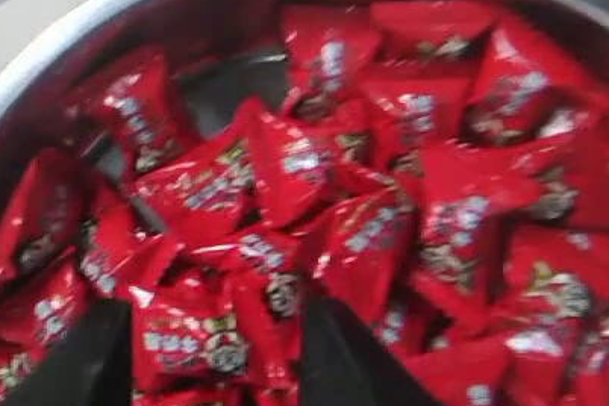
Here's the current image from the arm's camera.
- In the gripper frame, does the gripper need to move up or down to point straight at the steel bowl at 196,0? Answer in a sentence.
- In gripper coordinates, the vertical direction toward the steel bowl at 196,0 is up.
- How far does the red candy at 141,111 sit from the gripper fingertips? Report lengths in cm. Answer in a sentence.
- Distance from the claw tips to the red candy at 141,111 is estimated at 9.2 centimeters.
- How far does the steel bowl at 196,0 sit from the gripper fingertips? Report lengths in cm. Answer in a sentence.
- Distance from the claw tips to the steel bowl at 196,0 is estimated at 10.2 centimeters.
